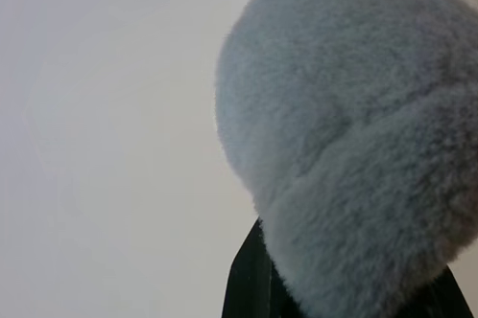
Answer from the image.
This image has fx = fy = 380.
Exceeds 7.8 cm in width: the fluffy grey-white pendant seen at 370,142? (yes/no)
No
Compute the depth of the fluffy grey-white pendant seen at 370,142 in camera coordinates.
5.7 cm
